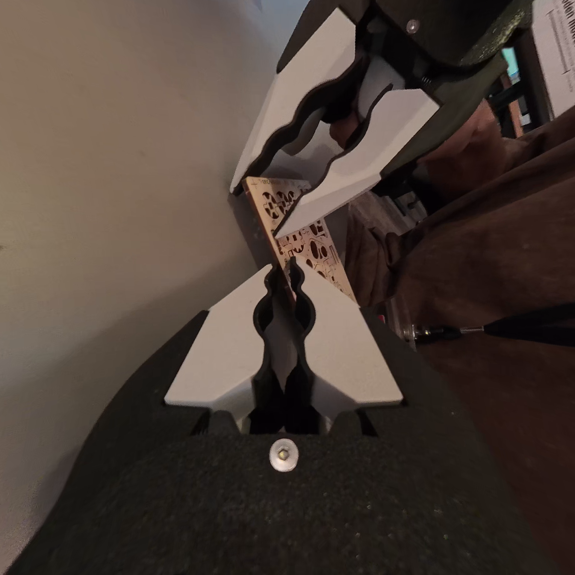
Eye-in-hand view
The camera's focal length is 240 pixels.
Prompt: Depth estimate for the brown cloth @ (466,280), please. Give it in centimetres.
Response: approximately 24.3cm

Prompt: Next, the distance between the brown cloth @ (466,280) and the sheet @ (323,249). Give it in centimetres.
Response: approximately 16.7cm

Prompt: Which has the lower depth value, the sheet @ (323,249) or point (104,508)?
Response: point (104,508)

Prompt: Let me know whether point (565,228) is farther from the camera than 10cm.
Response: yes

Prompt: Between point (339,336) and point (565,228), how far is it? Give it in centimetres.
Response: approximately 24.8cm

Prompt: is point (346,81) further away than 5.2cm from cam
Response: yes

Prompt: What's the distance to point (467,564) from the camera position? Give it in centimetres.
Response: approximately 3.7cm

